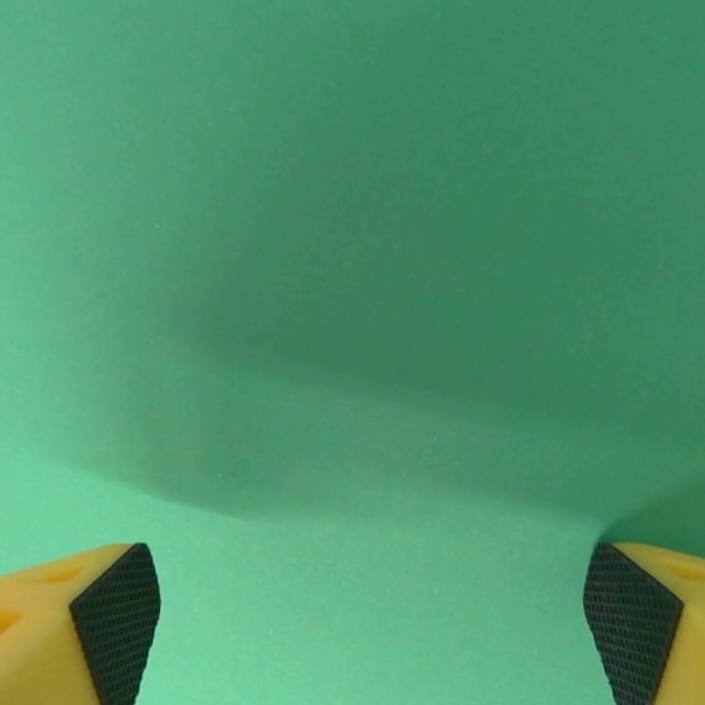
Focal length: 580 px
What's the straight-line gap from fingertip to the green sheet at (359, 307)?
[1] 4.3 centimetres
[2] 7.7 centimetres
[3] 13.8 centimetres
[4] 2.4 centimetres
1

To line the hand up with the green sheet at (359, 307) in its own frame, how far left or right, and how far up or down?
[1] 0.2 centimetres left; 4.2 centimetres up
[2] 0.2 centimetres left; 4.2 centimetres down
1

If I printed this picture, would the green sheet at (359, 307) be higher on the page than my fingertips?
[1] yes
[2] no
1

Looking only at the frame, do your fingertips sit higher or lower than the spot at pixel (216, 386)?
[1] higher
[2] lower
2

